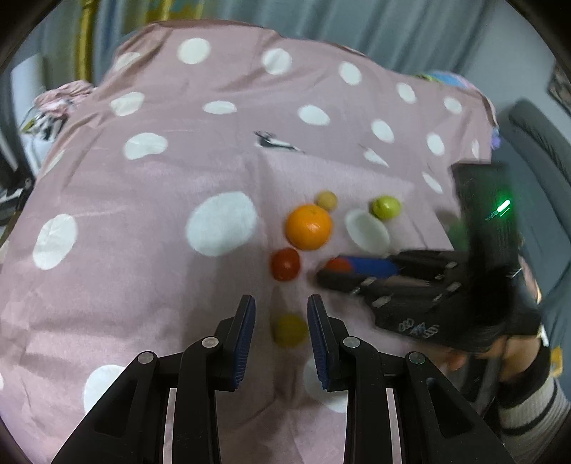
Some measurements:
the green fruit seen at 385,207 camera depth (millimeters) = 272
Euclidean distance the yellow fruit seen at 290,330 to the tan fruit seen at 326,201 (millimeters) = 157
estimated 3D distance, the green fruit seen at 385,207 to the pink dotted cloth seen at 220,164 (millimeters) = 223
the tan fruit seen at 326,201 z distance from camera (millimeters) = 255
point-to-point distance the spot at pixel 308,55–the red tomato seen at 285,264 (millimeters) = 516
